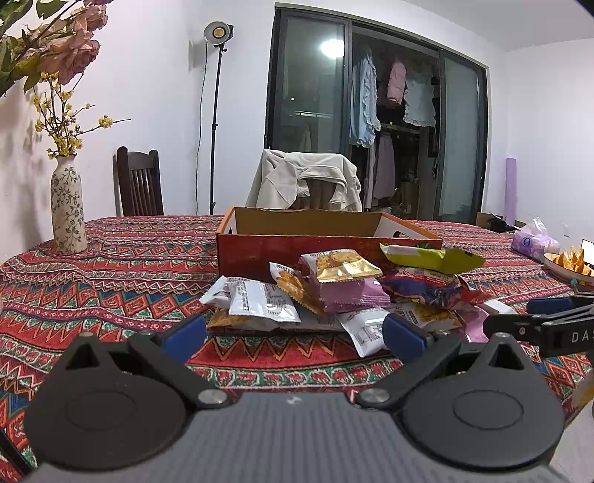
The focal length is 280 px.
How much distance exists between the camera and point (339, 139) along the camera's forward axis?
217.6cm

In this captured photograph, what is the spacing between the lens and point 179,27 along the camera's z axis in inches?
45.65

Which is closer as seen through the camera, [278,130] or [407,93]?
[278,130]

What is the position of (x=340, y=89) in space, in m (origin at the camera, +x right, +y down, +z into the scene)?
(0.388, -1.337, 2.058)

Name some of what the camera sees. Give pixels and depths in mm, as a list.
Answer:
- patterned red cloth-covered worktop (111,267): 377 mm
- open red cardboard box (260,256): 349 mm

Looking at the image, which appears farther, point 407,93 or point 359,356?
point 407,93

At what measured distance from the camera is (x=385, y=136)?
3332 millimetres

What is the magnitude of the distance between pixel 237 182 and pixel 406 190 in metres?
2.962

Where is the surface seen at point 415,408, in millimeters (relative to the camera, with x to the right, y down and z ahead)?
(27, 37, 51)

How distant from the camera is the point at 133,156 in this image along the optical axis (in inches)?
35.32

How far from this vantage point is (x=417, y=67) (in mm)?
2558

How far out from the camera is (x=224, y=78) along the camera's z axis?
5.622 ft

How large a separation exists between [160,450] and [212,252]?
0.463 meters

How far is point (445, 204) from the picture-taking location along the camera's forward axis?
8.489 feet

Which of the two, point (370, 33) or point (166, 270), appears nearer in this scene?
point (166, 270)

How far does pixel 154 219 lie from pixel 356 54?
2752mm

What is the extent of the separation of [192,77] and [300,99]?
2.950 feet

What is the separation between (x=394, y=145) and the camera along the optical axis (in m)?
3.609
